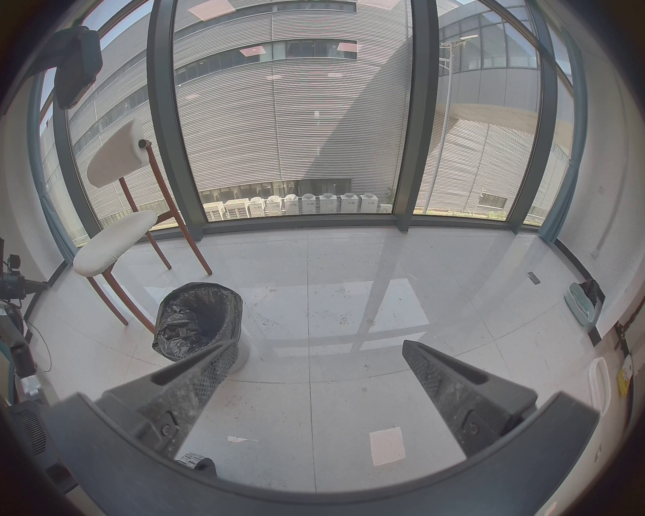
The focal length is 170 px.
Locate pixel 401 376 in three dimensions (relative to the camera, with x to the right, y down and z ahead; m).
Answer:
(0.269, 0.393, 0.481)

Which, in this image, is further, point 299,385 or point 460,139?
point 460,139

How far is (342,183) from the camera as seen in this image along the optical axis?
3.392 feet

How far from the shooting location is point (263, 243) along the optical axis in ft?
3.446

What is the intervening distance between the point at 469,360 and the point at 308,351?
613mm

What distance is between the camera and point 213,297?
0.464m

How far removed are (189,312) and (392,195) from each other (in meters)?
1.243

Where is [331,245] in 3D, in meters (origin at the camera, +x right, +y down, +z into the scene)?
(0.060, -0.081, 1.030)

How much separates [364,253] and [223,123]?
1091 millimetres

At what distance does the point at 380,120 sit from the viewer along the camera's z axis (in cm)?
76.6

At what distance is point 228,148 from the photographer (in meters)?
0.835

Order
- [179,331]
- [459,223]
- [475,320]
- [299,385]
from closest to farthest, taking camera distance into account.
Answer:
[179,331], [299,385], [475,320], [459,223]

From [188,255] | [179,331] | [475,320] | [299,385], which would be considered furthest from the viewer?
[188,255]

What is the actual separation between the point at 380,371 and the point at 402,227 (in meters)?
0.891

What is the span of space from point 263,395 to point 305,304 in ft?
1.260

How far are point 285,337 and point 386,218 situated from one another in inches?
39.11

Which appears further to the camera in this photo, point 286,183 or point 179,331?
point 286,183

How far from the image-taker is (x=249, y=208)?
1134 millimetres

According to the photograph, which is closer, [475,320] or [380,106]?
[475,320]

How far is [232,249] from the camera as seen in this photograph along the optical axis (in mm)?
1015

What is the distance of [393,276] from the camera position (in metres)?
0.828

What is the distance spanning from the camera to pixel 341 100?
2.317 feet

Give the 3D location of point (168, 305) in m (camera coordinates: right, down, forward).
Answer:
(-0.452, 0.137, 0.402)
